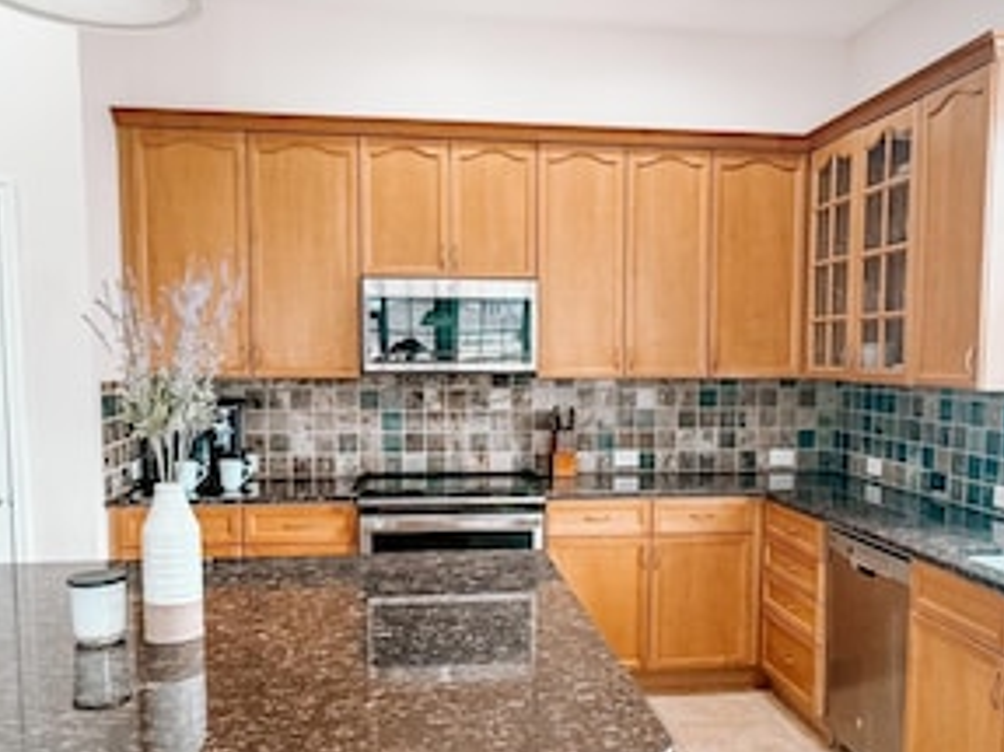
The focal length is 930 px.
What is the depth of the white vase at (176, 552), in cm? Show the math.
Endpoints: (172, 481), (172, 645)
True span ~ 30.3 cm
Apparent span = 645 - 481 = 164 px
Depth = focal length * true span / apparent span = 930 * 30.3 / 164 = 171.8 cm
